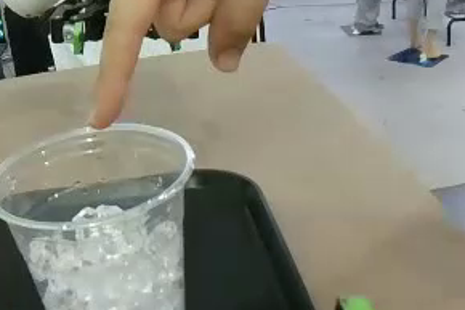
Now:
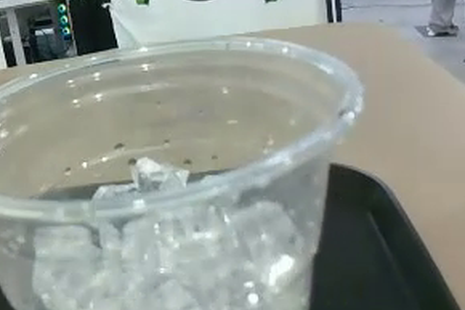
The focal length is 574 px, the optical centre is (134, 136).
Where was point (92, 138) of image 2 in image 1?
[56, 173]
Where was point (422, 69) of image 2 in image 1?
[309, 88]
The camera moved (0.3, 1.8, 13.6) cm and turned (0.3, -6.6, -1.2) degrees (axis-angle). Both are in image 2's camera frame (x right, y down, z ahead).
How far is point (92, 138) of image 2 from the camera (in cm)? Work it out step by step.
In image 1: (56, 173)
Lens distortion: small
With the camera's turn undone = (56, 173) rotated by (-0.3, 6.6, 1.2) degrees = (122, 175)
Parallax in y = 175 - 138 = 37 px
Pixels from centre = 175 - 136 = 39 px
Depth = (focal length · move down - pixels from centre · move ahead) / parallax = (574 · 1.8 - 39 · 13.6) / 37 = (1033.2 - 530.4) / 37 = 502.8 / 37 = 13.6 cm
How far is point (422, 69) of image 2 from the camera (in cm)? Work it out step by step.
In image 1: (309, 88)
Lens distortion: too large to triangulate
Depth by eye ≈ 55.7 cm
